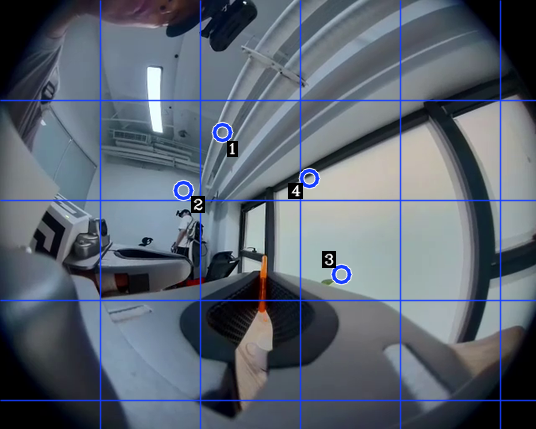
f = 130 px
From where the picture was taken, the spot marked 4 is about 110.7 centimetres away.
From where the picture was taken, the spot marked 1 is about 89.9 centimetres away.
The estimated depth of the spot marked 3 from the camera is 74.9 centimetres.
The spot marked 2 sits 258.3 centimetres from the camera.
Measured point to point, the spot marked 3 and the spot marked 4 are 82.7 centimetres apart.
